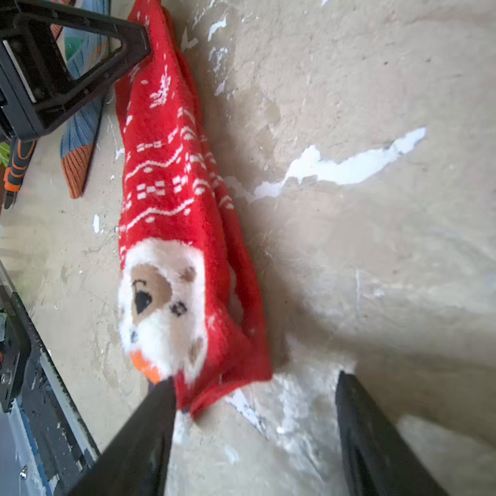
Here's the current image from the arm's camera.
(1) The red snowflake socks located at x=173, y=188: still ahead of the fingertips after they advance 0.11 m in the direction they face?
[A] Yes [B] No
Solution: [B]
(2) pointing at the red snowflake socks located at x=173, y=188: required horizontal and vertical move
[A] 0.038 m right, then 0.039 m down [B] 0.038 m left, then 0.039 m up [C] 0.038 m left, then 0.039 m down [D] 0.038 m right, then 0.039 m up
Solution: [B]
